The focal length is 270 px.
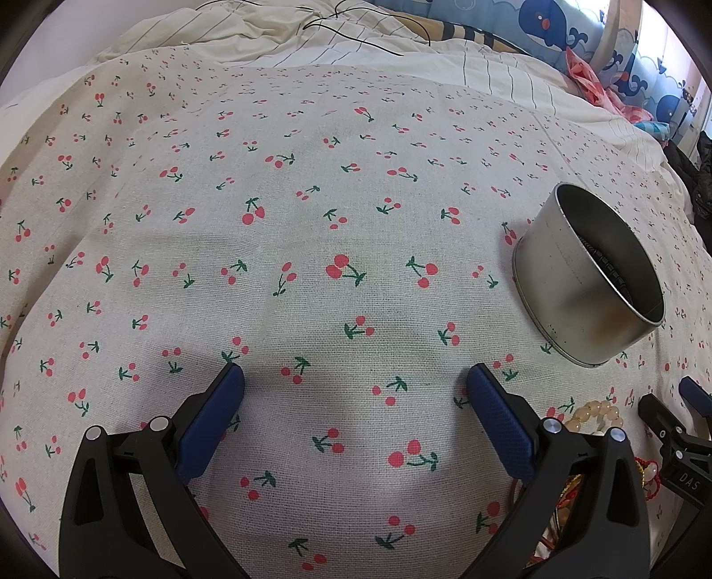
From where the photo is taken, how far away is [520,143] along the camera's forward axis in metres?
0.236

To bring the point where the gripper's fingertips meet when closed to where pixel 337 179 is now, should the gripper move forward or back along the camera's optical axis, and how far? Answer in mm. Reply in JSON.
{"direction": "forward", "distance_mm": 24}

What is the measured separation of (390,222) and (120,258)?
0.530 feet

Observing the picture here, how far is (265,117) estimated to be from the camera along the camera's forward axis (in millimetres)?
186

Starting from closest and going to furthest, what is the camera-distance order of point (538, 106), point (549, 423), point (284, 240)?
point (549, 423) < point (284, 240) < point (538, 106)

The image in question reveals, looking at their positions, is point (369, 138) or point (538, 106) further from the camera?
point (538, 106)

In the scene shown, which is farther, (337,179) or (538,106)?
(538,106)

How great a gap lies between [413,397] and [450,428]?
0.020m

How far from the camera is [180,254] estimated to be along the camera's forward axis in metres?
0.126

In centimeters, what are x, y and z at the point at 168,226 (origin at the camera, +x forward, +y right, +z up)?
(13.1, -10.8, 3.7)

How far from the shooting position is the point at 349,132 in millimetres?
184

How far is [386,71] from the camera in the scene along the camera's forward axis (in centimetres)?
34.5

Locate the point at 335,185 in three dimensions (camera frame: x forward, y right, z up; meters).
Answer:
(0.151, -0.010, 0.060)

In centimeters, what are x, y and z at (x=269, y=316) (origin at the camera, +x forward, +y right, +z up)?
(11.7, -3.7, -1.2)

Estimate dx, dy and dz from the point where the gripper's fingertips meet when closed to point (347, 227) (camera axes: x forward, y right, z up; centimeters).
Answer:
(0.5, -0.3, 6.6)

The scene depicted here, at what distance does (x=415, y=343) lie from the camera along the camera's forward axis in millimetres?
108

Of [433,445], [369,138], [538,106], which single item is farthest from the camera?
[538,106]

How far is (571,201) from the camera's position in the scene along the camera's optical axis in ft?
0.414

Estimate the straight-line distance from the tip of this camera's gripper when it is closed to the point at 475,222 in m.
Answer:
0.103

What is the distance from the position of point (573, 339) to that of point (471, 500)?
0.286ft

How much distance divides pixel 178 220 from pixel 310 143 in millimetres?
101

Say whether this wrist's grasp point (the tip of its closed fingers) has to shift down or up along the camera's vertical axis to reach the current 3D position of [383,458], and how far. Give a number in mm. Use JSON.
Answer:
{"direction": "down", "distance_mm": 26}

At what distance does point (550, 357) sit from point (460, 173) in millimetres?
135

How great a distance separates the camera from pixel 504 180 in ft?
0.601

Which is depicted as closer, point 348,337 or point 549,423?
point 549,423

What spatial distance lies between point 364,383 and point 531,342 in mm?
81

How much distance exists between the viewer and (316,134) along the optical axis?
6.92 inches
